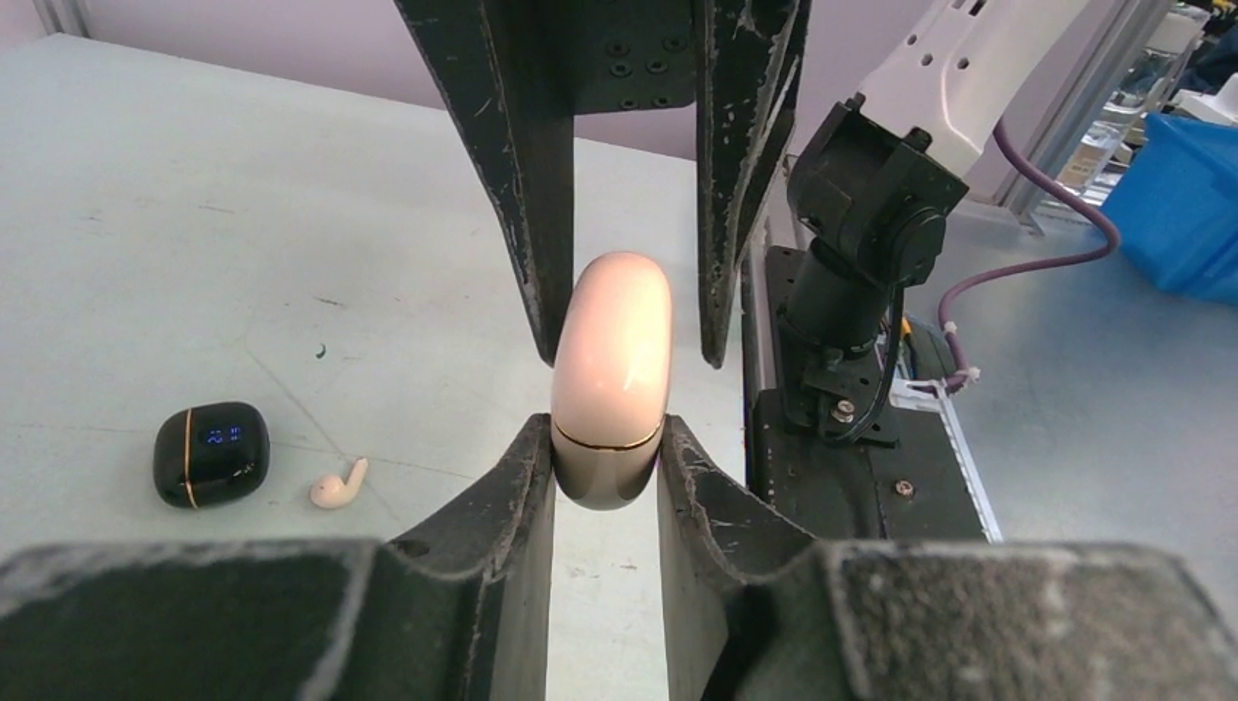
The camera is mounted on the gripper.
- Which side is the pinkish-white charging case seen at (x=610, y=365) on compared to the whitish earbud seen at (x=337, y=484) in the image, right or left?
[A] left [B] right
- [B] right
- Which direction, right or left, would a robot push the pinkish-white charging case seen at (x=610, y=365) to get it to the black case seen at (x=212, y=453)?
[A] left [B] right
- [A] left
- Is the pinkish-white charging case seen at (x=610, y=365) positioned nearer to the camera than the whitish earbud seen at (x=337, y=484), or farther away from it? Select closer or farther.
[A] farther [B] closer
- [B] closer
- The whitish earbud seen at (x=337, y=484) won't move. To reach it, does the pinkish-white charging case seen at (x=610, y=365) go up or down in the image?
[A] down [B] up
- [A] down
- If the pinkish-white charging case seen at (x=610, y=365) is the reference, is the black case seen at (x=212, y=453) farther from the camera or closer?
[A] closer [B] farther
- [B] farther
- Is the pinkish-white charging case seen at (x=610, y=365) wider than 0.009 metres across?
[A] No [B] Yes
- [B] Yes
